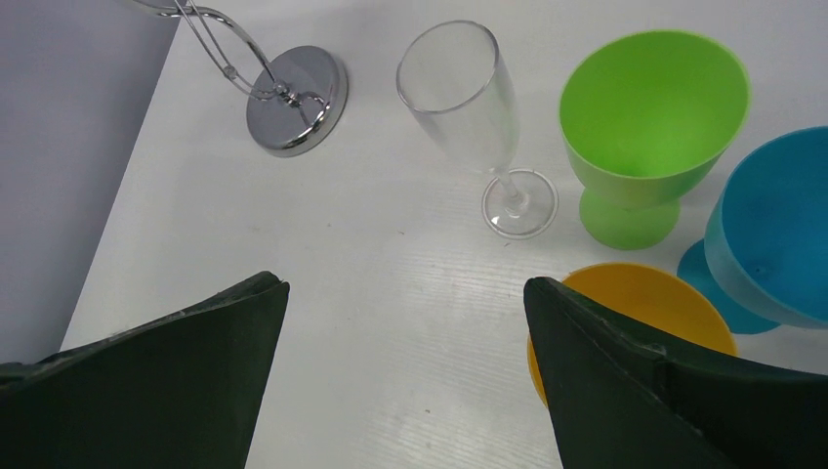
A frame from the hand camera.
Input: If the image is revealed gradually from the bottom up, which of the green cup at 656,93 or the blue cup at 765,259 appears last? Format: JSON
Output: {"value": "the green cup"}
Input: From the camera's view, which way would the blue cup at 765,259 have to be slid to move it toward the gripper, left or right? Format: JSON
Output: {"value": "left"}
